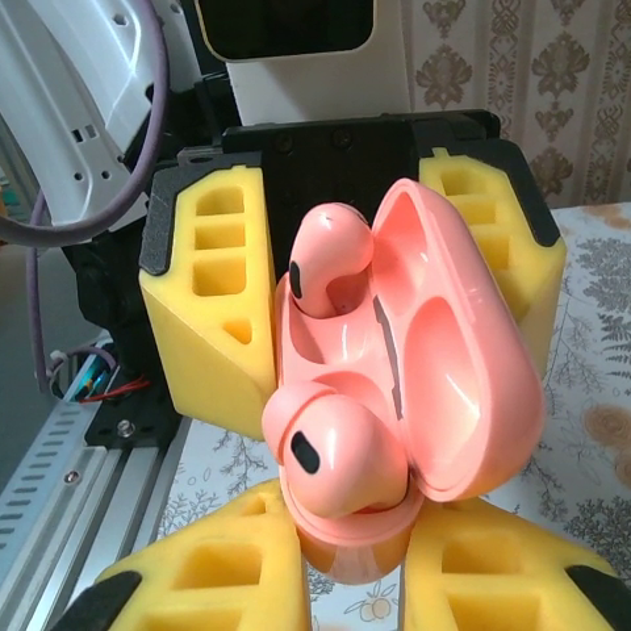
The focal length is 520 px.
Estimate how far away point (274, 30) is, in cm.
12.3
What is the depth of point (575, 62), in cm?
61.9
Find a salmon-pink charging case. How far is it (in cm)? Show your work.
Pixel: (425, 360)
Opposite edges: (263, 424), (505, 305)
Size in pixels = √((505 - 263)² + (424 - 305)²) = 270 px
Physical size ≈ 3.7 cm
Distance from the camera = focal length · physical size / size in pixels = 520 · 3.7 / 270 = 7.1 cm
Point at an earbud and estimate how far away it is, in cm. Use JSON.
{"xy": [334, 242], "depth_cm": 8.5}
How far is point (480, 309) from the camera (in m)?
0.067
